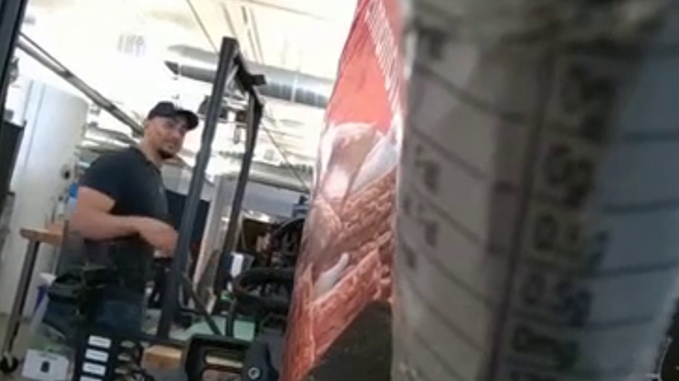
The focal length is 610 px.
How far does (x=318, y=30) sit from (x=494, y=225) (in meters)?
4.686

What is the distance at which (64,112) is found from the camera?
4640mm

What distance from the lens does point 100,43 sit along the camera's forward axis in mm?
4883

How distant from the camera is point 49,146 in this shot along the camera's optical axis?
4.552 m

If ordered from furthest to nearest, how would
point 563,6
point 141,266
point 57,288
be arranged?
point 141,266 → point 57,288 → point 563,6

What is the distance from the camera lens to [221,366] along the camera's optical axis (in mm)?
299

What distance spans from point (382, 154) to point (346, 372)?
5.9 cm

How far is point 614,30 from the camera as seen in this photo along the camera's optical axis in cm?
4.0

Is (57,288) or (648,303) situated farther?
(57,288)

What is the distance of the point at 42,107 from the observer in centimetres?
456.4

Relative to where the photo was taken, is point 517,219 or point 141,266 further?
point 141,266

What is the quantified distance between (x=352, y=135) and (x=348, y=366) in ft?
0.229

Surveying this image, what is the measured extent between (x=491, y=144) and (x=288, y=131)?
472.6cm

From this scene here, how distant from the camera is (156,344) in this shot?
2039mm

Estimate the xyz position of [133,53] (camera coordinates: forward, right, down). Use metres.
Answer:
(4.951, -1.637, -1.088)

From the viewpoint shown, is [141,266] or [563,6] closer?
[563,6]

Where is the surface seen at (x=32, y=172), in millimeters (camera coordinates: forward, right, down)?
(4475, -2234, -124)

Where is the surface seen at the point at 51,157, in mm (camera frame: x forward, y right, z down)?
(4551, -2130, -237)

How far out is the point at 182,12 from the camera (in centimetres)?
497.0

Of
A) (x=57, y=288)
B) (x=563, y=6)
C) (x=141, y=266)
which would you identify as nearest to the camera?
(x=563, y=6)

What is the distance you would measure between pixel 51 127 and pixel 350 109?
494.2cm

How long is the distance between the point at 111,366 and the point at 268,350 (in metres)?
1.876

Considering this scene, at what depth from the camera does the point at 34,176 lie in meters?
4.470
